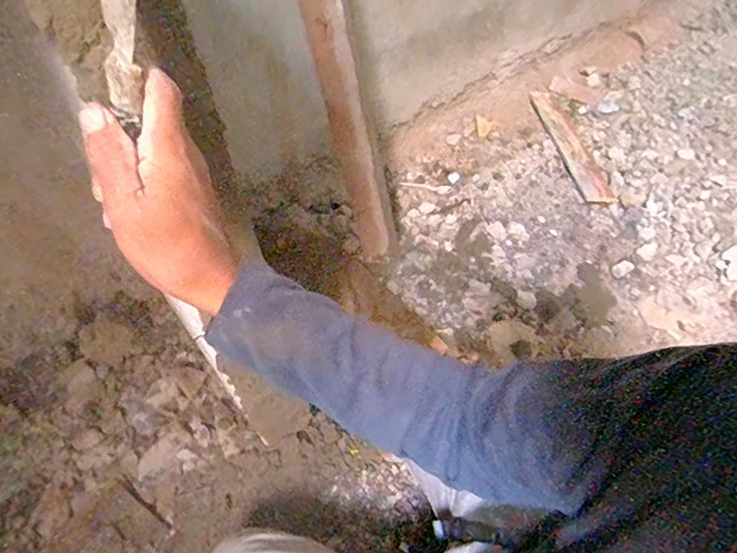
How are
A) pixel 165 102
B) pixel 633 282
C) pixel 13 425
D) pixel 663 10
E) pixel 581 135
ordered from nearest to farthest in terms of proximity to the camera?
pixel 165 102 < pixel 13 425 < pixel 633 282 < pixel 581 135 < pixel 663 10

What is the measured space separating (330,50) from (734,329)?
3.389 feet

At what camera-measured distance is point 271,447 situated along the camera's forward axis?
0.908m

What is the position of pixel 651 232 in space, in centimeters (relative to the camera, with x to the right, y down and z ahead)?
(73.8, -11.6, 123.8)

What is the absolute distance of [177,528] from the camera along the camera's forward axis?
838 mm

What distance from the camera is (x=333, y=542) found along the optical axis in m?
0.829

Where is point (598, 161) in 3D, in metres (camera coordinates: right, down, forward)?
(0.678, -0.336, 1.406)

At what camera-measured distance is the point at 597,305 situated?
1.088 metres

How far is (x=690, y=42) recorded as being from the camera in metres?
1.846

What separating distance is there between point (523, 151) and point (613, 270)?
1.555 feet

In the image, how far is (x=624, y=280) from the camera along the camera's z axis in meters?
1.133

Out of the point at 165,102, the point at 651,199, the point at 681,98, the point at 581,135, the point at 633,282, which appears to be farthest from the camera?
the point at 681,98

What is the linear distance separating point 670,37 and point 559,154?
952 millimetres

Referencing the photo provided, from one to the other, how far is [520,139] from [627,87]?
0.553 m

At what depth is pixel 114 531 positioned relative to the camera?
837mm

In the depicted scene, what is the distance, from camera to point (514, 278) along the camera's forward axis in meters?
1.143

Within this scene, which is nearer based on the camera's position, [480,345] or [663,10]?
[480,345]

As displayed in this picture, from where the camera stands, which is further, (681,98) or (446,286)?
(681,98)

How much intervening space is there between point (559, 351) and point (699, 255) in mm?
492

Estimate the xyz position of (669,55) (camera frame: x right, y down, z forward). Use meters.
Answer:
(1.144, -0.838, 1.797)

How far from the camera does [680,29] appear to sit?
1.864 meters

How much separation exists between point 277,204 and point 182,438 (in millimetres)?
584

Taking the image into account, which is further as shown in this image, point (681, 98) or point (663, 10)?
point (663, 10)
